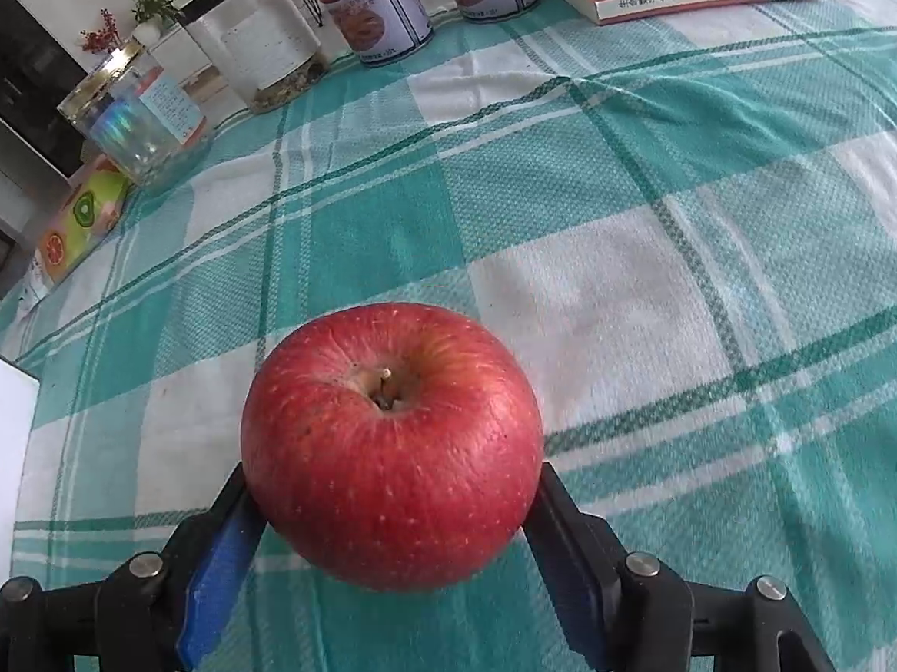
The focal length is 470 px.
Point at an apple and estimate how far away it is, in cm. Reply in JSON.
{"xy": [389, 444], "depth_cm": 8.3}
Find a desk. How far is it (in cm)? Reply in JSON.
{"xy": [692, 280], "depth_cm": 13.4}
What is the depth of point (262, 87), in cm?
32.3
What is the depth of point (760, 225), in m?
0.129
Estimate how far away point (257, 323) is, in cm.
21.7
